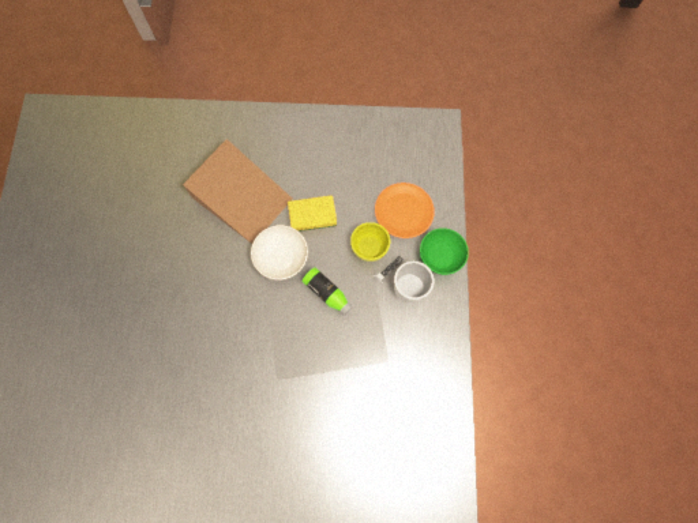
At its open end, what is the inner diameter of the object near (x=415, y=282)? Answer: ~7.8 centimeters
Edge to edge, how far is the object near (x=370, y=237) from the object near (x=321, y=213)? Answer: ~5.0 centimeters
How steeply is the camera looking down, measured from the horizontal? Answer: ~74 degrees
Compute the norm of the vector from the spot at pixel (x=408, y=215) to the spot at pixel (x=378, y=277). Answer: ~18.0 centimeters
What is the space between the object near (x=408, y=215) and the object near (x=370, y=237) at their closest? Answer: ~1.5 centimeters
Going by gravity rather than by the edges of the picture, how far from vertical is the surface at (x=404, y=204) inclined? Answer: ~90 degrees
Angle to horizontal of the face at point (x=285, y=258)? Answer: ~2 degrees
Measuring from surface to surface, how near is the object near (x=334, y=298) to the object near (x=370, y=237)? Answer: ~8.4 centimeters
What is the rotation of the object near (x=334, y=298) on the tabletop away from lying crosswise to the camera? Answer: ~43 degrees
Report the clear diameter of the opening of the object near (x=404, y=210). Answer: ~13.6 centimeters
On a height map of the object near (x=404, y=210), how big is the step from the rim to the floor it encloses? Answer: ~0.9 centimeters
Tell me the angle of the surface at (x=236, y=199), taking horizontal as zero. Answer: ~21 degrees
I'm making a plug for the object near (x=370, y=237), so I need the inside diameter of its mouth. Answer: ~8.3 centimeters
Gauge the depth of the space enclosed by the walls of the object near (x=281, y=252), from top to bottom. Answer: ~4.5 centimeters
